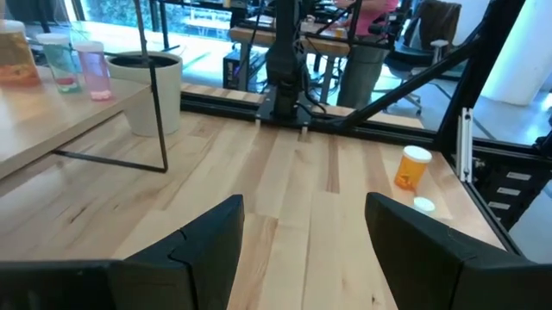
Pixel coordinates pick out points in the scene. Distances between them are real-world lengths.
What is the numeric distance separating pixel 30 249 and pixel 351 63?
211.4cm

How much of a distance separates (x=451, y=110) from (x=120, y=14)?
185.06 inches

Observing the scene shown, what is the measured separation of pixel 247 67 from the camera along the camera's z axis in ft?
6.716

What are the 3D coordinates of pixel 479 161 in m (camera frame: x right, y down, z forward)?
(0.449, 0.008, 0.618)

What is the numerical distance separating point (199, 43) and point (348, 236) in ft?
14.672

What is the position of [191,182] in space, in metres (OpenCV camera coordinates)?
(-0.138, 0.040, 0.443)

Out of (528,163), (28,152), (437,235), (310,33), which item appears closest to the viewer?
(437,235)

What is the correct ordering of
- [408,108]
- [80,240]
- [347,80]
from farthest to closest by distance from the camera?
[408,108] > [347,80] > [80,240]

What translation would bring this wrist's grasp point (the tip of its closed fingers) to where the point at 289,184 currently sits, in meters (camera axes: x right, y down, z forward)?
(0.008, 0.026, 0.357)

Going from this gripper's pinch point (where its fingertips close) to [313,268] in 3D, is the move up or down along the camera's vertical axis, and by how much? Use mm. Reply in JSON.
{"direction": "down", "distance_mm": 112}

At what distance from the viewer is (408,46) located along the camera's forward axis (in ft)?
10.861

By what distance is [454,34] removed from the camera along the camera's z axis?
307.4cm

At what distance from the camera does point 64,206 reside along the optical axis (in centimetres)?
37.2

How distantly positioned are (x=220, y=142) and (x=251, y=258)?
11.38 inches

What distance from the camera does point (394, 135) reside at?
63.7cm

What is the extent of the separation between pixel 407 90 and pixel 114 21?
4709 mm

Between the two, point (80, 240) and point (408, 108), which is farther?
point (408, 108)

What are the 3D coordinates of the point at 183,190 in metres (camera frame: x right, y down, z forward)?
(-0.145, 0.050, 0.424)

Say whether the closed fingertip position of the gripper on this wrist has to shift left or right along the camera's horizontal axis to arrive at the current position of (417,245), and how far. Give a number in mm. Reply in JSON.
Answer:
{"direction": "right", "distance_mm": 26}

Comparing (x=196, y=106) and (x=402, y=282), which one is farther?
(x=196, y=106)

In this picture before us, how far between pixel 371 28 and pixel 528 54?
288.6 cm

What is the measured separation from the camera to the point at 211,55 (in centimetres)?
398.0

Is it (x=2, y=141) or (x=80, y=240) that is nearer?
(x=2, y=141)

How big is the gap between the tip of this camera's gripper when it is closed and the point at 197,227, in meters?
0.047

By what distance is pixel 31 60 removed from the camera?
0.329 metres

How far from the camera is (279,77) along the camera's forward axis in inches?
23.35

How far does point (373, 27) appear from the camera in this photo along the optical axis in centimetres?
175.8
